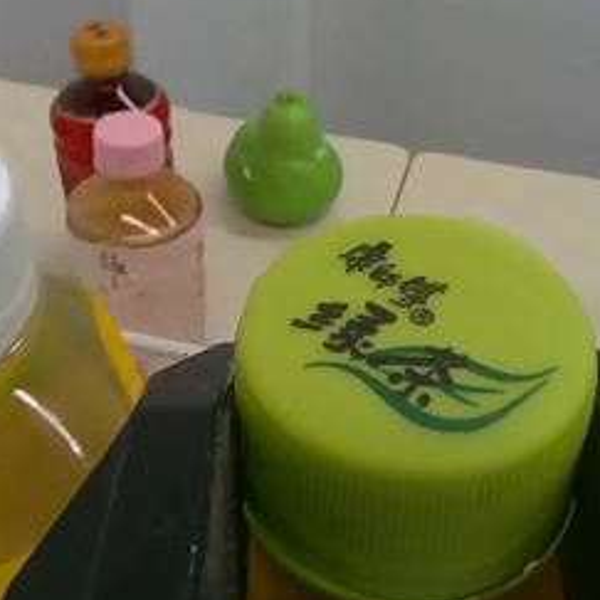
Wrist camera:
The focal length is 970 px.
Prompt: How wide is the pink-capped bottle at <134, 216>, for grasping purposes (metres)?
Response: 0.057 metres

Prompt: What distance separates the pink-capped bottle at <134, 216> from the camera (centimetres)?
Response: 41.9 centimetres

